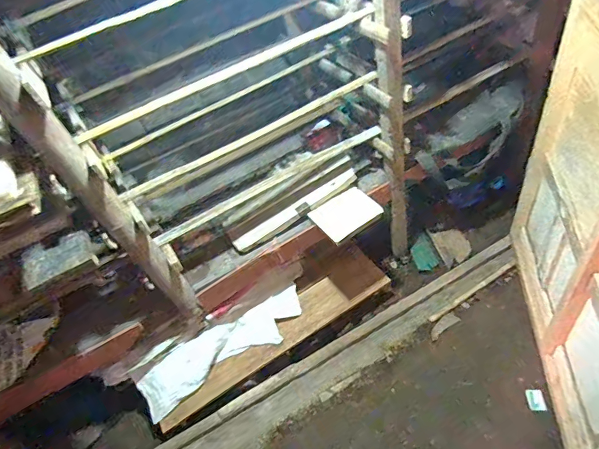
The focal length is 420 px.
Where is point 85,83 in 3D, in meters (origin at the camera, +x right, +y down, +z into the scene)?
(-0.745, -0.490, 1.451)

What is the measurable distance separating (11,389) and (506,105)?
1.890 meters

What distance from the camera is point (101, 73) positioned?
1.470 m

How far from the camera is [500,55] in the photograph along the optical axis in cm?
163.2

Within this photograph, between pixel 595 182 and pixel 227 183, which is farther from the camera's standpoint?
pixel 227 183

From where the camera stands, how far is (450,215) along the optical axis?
1.760 meters

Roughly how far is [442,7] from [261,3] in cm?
70.7

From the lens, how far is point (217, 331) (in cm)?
151.3

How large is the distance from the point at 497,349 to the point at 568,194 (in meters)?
0.604

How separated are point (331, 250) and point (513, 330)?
71.9 centimetres

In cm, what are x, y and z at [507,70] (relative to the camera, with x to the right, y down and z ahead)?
(77.1, -57.3, 154.3)

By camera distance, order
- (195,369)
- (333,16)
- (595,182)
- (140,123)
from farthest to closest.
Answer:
1. (140,123)
2. (195,369)
3. (333,16)
4. (595,182)

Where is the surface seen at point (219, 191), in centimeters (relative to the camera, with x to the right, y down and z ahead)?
(-31.7, -13.0, 165.4)

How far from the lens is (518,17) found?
1.480 metres

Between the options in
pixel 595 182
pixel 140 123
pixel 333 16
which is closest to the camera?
pixel 595 182

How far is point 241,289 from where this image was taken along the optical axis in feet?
4.904

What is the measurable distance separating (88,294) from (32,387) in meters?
0.320

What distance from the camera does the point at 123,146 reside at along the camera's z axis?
5.182ft

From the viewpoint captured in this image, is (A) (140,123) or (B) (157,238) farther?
(A) (140,123)

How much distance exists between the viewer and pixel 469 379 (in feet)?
4.787

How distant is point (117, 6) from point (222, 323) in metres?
1.109

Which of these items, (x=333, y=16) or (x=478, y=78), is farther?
(x=478, y=78)

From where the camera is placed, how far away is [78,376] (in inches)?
53.90
